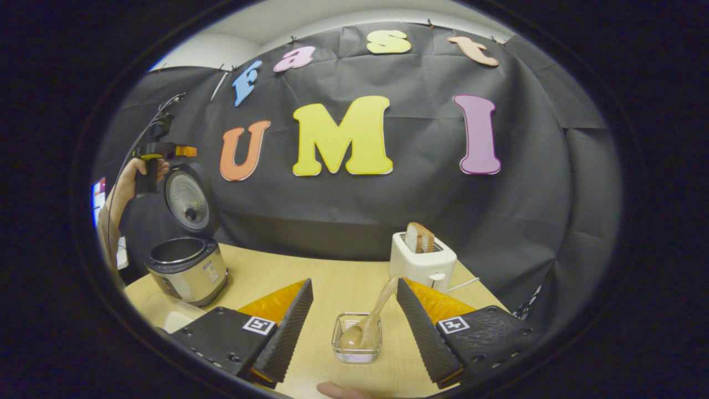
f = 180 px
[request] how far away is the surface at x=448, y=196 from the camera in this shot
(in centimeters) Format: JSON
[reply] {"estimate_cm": 51.6}
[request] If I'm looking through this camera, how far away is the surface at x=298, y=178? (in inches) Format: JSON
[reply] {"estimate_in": 24.2}
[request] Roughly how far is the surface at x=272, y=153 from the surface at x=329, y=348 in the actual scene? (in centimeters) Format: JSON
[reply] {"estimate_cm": 72.4}
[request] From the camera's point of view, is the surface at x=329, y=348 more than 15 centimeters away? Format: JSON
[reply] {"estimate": true}
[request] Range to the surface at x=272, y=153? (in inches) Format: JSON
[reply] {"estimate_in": 24.7}
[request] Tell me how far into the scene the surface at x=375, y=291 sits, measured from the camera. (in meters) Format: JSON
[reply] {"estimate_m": 0.453}
